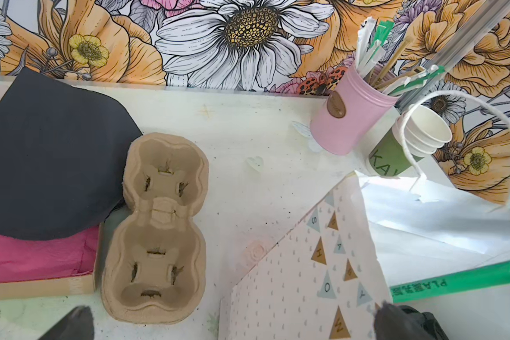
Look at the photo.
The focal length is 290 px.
[request] Is the brown cup carrier lost if only the left half of the frame is kept?
A) no
B) yes
[reply] A
[request] If the goal is to get the brown cup carrier farther from the photo's vertical midline, should I tap its right or left side?
A) right
B) left
[reply] A
